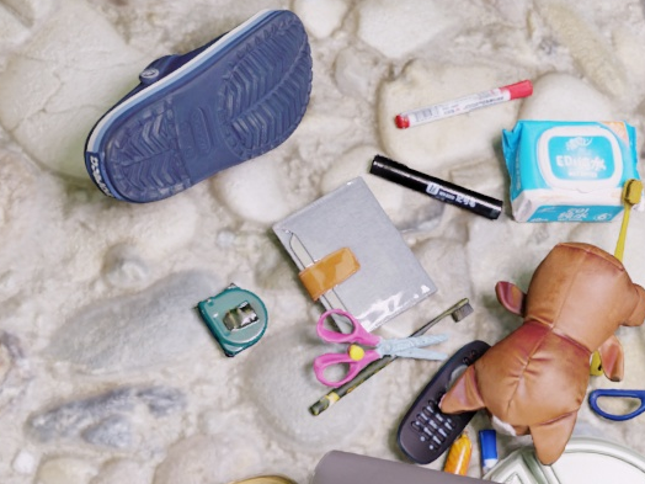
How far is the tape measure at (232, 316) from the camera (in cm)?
99.9
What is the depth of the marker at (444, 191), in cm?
107.8
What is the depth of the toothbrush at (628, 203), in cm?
107.5
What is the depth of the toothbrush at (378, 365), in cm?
103.8
